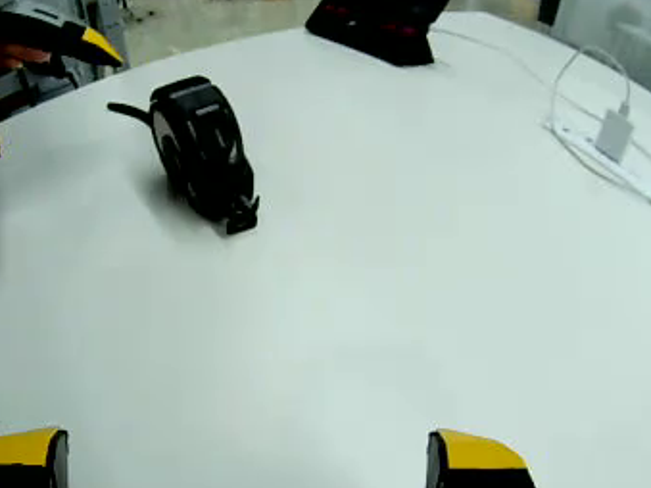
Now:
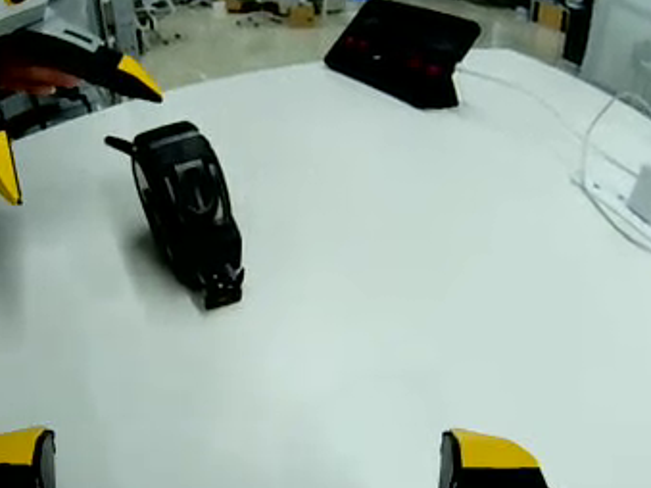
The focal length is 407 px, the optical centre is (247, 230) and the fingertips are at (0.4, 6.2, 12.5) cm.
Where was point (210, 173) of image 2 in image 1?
[226, 116]
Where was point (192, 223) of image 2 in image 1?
[213, 159]
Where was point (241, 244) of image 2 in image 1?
[253, 179]
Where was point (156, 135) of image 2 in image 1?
[174, 87]
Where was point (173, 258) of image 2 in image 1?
[194, 193]
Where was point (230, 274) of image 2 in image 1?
[246, 203]
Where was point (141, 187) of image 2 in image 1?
[159, 135]
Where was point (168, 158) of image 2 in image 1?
[188, 105]
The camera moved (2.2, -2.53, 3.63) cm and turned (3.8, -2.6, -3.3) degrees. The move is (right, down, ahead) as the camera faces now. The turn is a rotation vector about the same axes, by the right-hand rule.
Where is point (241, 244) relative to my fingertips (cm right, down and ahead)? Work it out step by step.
Same point in image 1: (253, 179)
Lens distortion: small
Without the rotation = (253, 179) rotated by (-3.8, 2.6, 3.3) degrees = (274, 207)
Shift in y = 207 − 244 = -37 px
Pixels from centre = 207 − 230 = -23 px
Depth = (focal length × move down − pixels from centre × move ahead) ÷ shift = (407 × (-2.53) − (-23) × 3.63) ÷ (-37) = (-1029.71 − (-83.49)) ÷ (-37) = -946.22 ÷ (-37) = 25.6 cm
Right of the camera = (x − centre x) × depth ÷ focal length = (241 − 247) × 25.6 ÷ 407 = -0.4 cm
Down from the camera = (y − centre y) × depth ÷ focal length = (244 − 230) × 25.6 ÷ 407 = 0.9 cm
From the fingertips = (right, down, depth) − fingertips = (-0.4, 0.9, 25.6) − (0.4, 6.2, 12.5) = (-0.8, -5.3, 13.1) cm
Would the fingertips close on that exact spot? no
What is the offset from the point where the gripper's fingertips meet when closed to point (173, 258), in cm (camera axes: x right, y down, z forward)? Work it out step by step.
Same point in image 1: (194, 193)
Lens distortion: small
Without the rotation = (194, 193) rotated by (-3.8, 2.6, 3.3) degrees = (214, 218)
Shift in x = 214 − 173 = 41 px
Pixels from centre = 214 − 247 = -33 px
Depth = (focal length × move right − pixels from centre × move ahead) ÷ shift = (407 × 2.2 − (-33) × 3.63) ÷ 41 = (895.4 − (-119.79)) ÷ 41 = 1015.19 ÷ 41 = 24.8 cm
Right of the camera = (x − centre x) × depth ÷ focal length = (173 − 247) × 24.8 ÷ 407 = -4.5 cm
Down from the camera = (y − centre y) × depth ÷ focal length = (258 − 230) × 24.8 ÷ 407 = 1.7 cm
From the fingertips = (right, down, depth) − fingertips = (-4.5, 1.7, 24.8) − (0.4, 6.2, 12.5) = (-4.9, -4.5, 12.3) cm
Would the fingertips close on that exact spot? no
